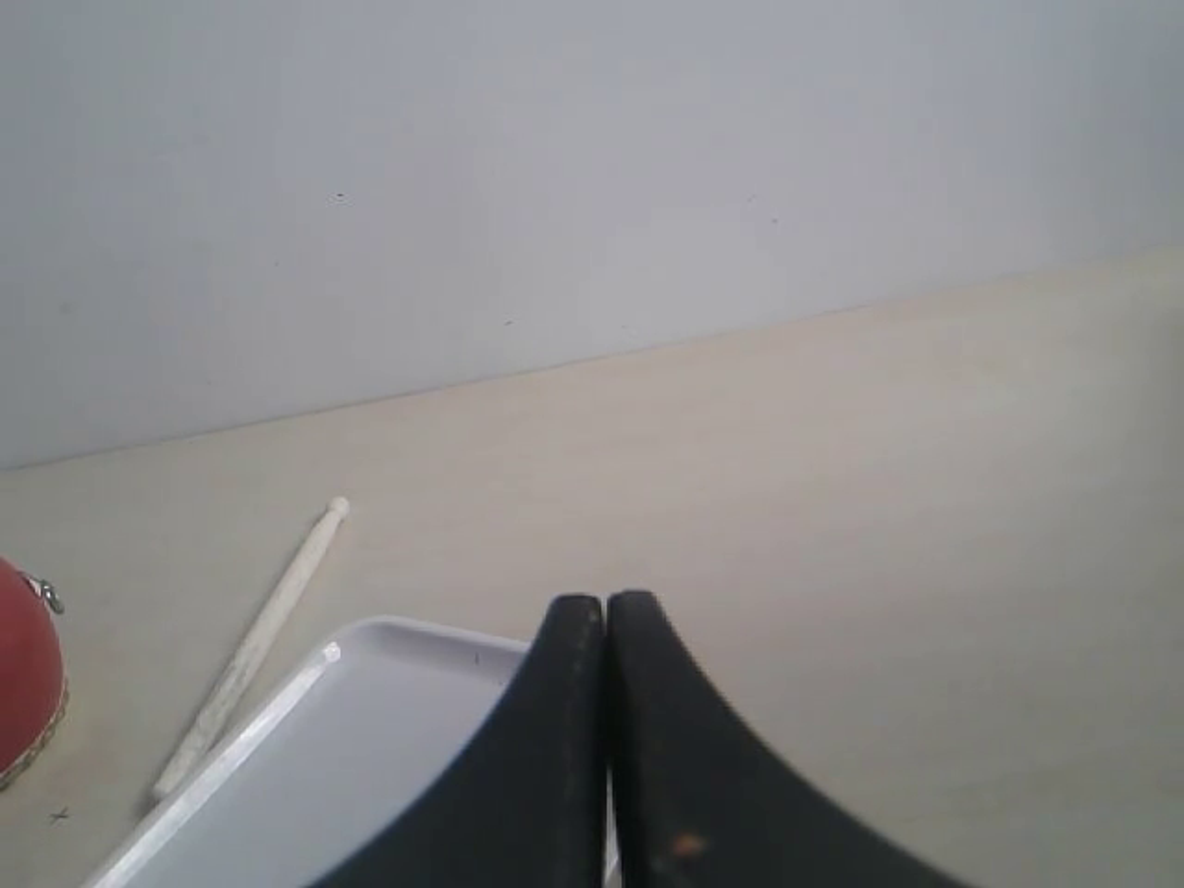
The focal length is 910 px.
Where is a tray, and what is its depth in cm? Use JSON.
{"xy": [380, 707], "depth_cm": 41.3}
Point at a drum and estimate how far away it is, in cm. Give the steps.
Position in the image: (30, 655)
Edges: (33, 578), (33, 761)
Apparent size = 761 − 578 = 183 px
Real size ≈ 8.7 cm
Depth = focal length × real size / apparent size = 910 × 8.7 / 183 = 43.3 cm
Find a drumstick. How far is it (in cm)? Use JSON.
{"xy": [245, 665], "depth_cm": 46.4}
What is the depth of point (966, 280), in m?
0.662
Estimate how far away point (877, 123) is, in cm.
60.5
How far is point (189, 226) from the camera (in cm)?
64.4
